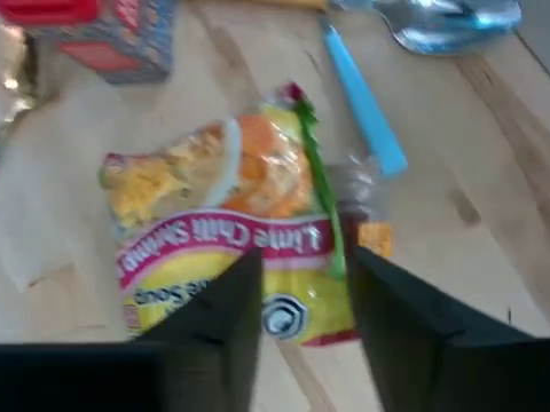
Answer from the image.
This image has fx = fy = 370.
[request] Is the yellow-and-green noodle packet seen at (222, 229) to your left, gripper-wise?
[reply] Yes.
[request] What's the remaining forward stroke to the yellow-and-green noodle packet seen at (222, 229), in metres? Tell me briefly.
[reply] Still 0.047 m.
